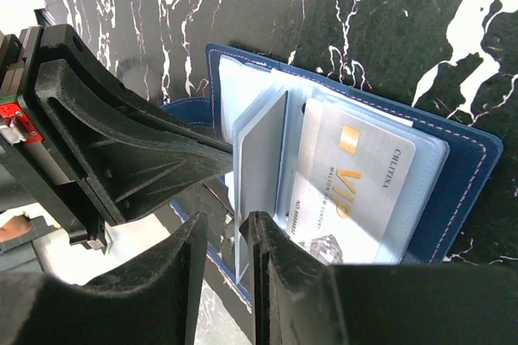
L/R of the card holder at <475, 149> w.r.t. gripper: right
